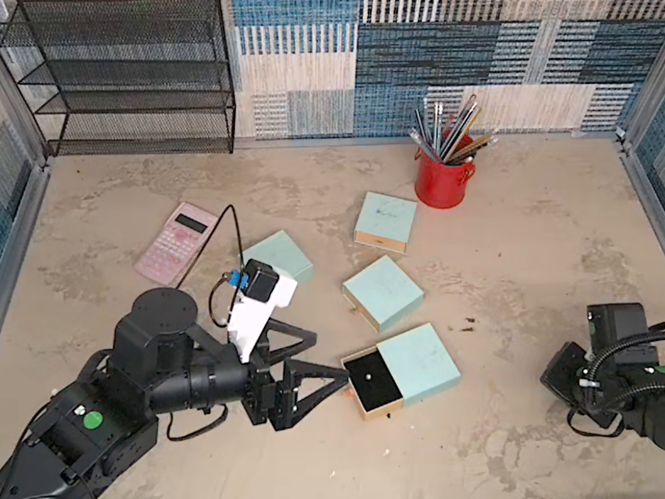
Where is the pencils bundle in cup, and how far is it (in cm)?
(450, 141), 109.0 cm
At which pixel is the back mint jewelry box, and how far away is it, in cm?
(383, 221), 107.3 cm
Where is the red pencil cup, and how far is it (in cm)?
(441, 185), 111.2 cm
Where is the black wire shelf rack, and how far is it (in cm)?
(121, 56), 110.8 cm
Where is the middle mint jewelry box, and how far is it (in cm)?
(382, 293), 97.6 cm
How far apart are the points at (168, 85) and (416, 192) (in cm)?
50.7
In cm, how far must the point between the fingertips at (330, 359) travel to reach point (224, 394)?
12.5
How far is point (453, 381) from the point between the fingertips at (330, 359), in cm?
31.9
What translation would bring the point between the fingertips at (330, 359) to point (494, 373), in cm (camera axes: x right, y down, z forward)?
25.7, 9.3, 28.2
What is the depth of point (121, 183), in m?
1.17
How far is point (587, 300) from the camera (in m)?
1.01
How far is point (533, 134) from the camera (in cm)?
127.5
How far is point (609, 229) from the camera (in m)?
1.10
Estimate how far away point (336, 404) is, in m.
0.90
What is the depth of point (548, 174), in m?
1.18
